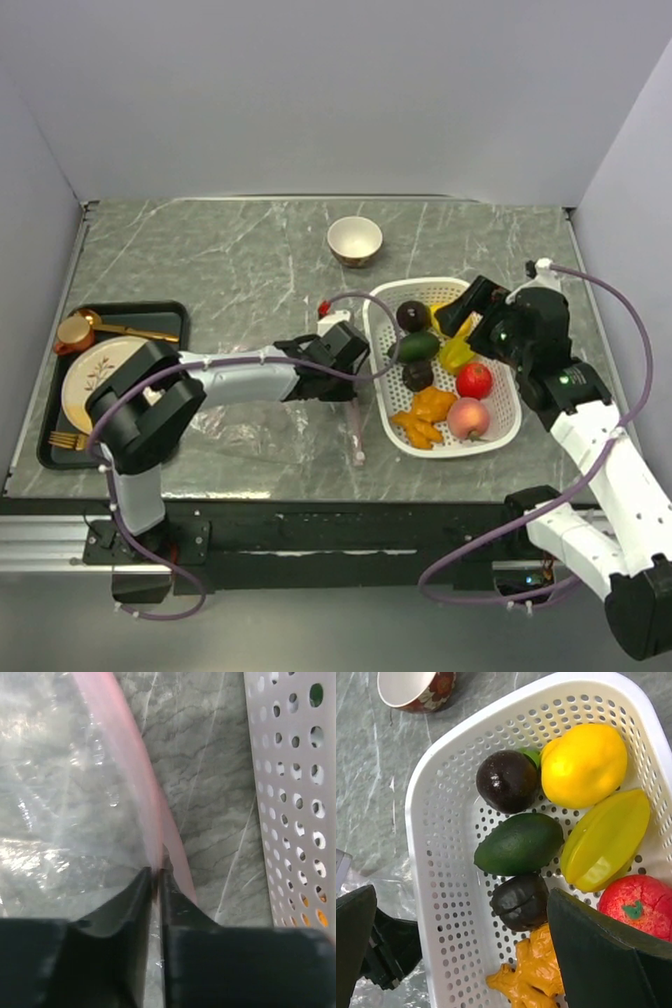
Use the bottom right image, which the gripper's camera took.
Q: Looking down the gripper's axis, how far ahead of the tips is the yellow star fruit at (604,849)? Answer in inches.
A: About 3.2 in.
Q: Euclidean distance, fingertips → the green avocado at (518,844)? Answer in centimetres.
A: About 14.8 cm.
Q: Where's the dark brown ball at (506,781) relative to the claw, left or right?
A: Right.
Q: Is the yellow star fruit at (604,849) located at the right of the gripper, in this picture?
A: Yes.
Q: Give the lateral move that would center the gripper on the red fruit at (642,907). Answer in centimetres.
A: 12.9 cm right.
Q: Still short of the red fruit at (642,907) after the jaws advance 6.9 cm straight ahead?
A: No.
